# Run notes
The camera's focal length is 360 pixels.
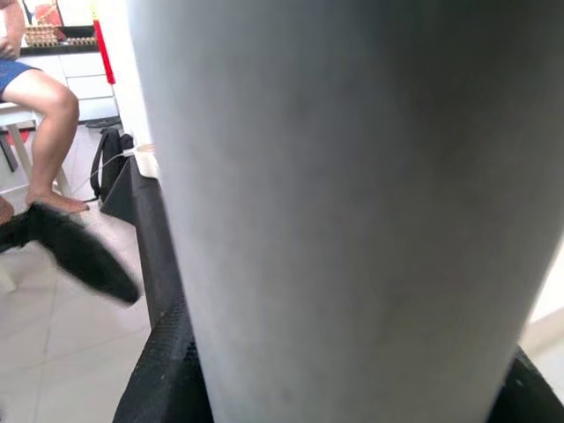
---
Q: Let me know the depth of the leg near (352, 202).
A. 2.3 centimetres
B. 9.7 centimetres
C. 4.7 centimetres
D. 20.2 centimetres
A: C. 4.7 centimetres
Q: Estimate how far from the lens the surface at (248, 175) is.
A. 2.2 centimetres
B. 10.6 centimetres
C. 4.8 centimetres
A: C. 4.8 centimetres
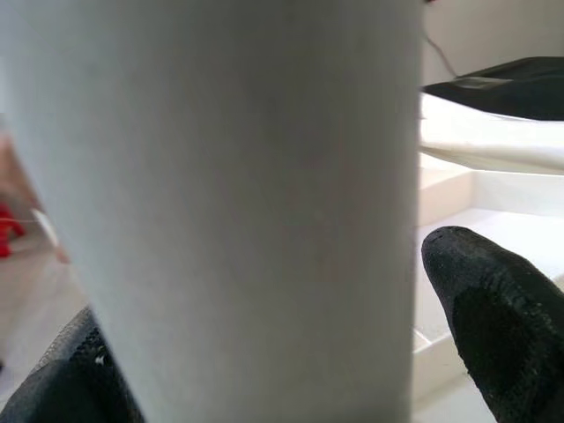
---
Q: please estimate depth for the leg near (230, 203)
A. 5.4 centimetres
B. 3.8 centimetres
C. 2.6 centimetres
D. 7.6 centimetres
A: A. 5.4 centimetres
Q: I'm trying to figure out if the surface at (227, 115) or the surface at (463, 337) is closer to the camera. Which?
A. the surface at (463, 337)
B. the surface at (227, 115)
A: B. the surface at (227, 115)
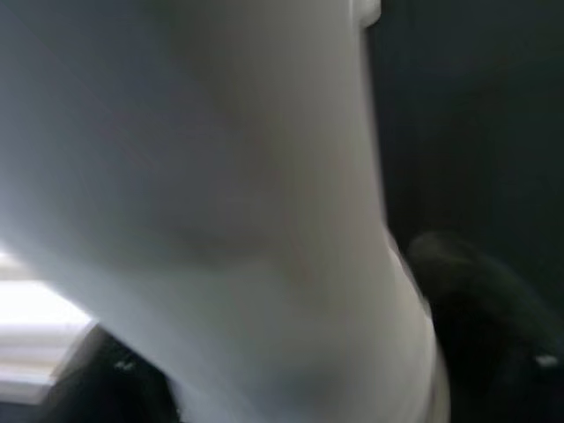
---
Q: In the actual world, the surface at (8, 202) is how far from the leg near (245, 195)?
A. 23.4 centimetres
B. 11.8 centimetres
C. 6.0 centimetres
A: C. 6.0 centimetres
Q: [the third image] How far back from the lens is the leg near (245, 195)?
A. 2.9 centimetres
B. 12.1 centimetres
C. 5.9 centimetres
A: C. 5.9 centimetres
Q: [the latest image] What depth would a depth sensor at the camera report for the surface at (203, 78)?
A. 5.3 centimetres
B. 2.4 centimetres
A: A. 5.3 centimetres
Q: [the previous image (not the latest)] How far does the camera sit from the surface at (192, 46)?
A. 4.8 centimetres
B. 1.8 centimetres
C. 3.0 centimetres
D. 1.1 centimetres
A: A. 4.8 centimetres
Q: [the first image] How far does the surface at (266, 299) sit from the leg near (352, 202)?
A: 2.0 centimetres
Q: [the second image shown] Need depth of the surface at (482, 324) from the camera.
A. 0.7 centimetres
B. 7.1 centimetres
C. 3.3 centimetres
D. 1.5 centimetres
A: B. 7.1 centimetres
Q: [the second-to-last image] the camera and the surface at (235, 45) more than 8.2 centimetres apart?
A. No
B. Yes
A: A. No
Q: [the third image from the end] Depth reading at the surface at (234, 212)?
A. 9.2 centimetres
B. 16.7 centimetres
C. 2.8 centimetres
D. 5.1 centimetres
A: D. 5.1 centimetres
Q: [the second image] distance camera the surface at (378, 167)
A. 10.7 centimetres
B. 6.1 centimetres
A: B. 6.1 centimetres
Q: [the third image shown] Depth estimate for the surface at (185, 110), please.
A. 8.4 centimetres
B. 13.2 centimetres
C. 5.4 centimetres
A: C. 5.4 centimetres
